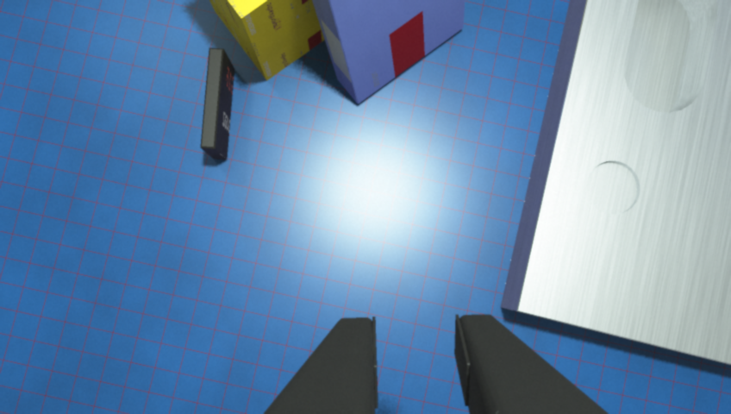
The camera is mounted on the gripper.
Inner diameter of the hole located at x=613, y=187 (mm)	27 mm
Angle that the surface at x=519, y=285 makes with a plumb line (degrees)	1°
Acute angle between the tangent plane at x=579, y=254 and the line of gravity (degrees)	90°
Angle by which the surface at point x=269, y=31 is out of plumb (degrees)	0°
